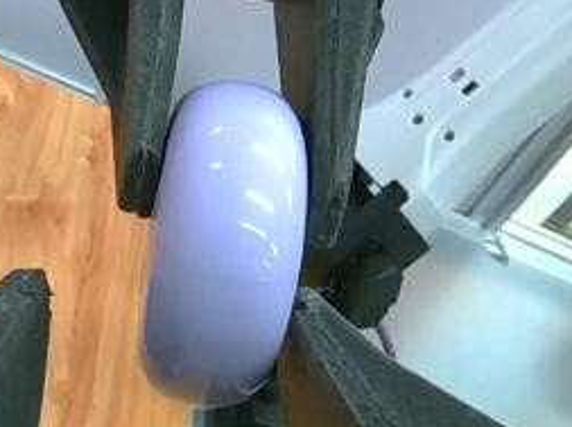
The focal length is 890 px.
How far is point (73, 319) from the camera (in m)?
0.510
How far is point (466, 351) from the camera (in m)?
0.665
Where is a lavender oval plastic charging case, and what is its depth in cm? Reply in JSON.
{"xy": [229, 222], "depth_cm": 11.1}
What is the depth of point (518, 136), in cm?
44.6
